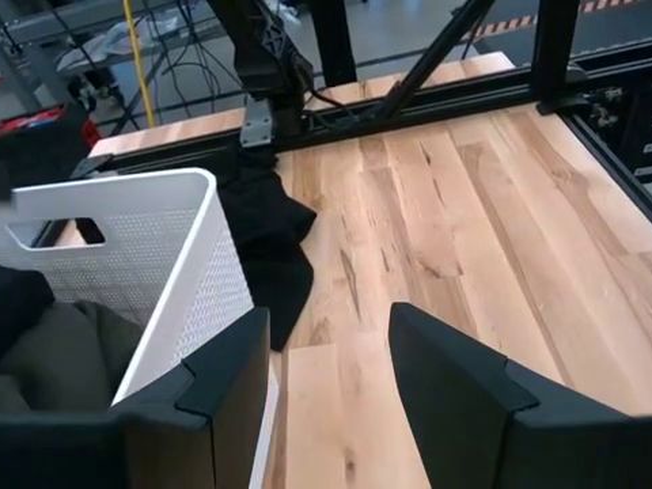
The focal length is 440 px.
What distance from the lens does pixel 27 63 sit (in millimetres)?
2196

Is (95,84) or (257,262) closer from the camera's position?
(257,262)

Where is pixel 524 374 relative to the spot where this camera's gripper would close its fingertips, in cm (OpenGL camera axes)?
(2.9, 0.0, 3.9)

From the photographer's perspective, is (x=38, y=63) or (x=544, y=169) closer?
(x=544, y=169)

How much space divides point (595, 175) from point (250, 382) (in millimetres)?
562

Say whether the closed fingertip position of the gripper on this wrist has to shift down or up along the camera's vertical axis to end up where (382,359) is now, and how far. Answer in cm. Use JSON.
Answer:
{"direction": "down", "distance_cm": 8.8}

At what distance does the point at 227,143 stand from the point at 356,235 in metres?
0.30

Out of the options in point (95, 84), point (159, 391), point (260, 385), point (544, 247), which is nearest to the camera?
point (159, 391)

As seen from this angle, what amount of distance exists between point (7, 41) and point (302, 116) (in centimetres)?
224.4

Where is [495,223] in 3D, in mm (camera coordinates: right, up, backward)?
(187, 23, -504)

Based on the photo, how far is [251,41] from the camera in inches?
21.51

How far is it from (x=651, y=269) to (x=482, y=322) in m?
0.16

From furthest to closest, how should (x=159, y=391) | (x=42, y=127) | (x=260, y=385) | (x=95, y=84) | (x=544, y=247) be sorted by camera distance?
(x=95, y=84) → (x=42, y=127) → (x=544, y=247) → (x=260, y=385) → (x=159, y=391)

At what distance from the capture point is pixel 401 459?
0.35 meters

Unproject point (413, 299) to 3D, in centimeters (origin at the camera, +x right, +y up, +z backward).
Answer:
(8.8, -5.6, -45.6)

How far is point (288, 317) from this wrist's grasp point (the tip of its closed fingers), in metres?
0.36

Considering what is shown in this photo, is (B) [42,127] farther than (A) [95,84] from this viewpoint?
No

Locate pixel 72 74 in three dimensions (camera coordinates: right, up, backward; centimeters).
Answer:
(-132.1, 88.9, -219.5)

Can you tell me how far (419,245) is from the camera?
0.50m

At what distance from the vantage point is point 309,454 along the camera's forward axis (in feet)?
1.19

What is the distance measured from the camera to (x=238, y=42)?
551 mm

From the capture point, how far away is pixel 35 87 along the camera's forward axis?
7.425 feet

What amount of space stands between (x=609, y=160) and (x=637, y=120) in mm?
185

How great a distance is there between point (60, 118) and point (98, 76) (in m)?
1.20

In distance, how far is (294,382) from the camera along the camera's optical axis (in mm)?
412

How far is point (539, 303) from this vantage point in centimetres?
42.4

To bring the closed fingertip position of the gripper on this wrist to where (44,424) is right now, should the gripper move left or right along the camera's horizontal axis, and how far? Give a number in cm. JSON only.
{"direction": "left", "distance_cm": 2.5}
